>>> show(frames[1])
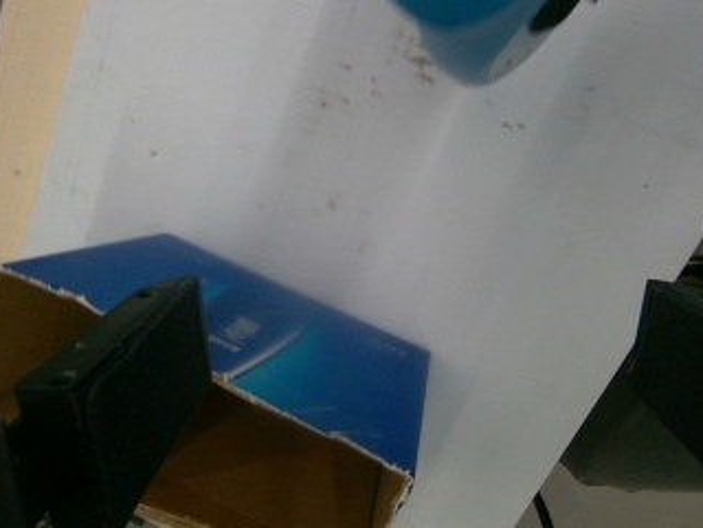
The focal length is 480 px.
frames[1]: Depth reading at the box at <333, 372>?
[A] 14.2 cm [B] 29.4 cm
[B]
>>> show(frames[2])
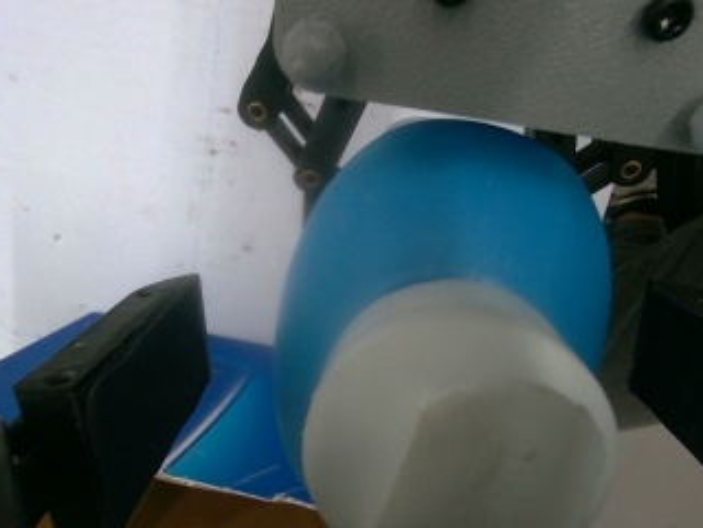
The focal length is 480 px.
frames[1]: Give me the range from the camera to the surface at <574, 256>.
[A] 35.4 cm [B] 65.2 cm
[A]
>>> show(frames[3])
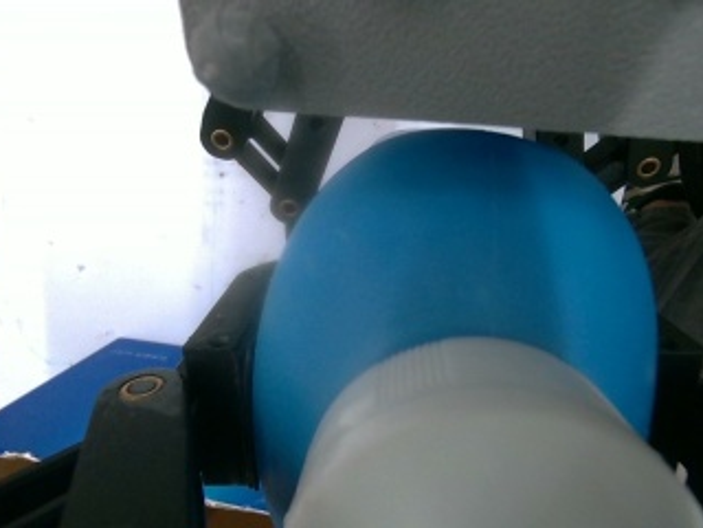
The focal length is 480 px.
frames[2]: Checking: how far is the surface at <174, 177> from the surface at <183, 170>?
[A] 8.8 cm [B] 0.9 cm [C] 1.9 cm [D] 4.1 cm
[B]
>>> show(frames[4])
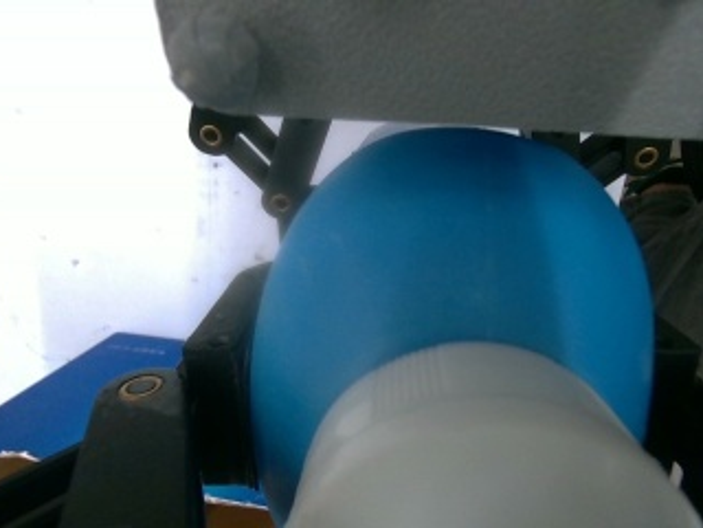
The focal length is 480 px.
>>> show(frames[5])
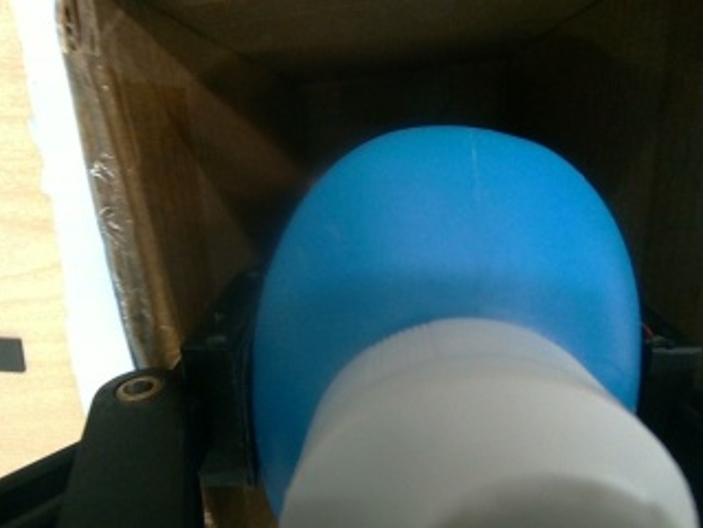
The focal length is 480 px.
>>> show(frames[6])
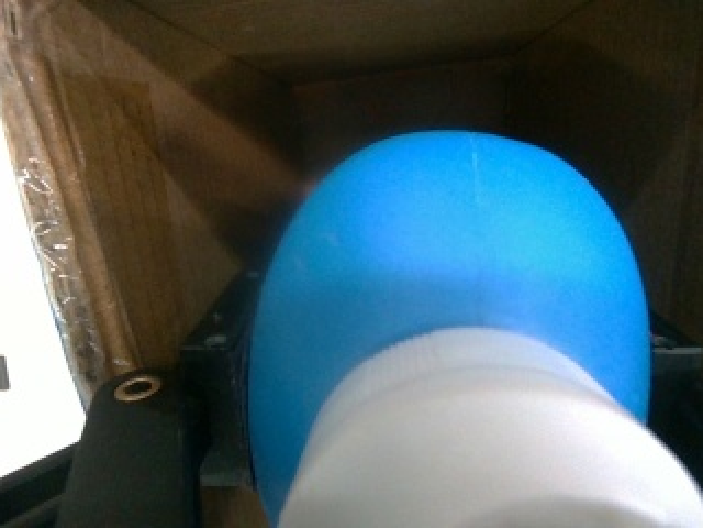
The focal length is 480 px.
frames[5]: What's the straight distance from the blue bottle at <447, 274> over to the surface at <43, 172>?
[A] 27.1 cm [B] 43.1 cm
[A]
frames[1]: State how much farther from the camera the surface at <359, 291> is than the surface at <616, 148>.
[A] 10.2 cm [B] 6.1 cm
[B]
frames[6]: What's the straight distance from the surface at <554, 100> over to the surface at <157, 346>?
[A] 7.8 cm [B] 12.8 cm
[B]
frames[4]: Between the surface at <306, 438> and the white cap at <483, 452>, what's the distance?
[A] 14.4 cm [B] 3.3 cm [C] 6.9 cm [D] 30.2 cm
[B]
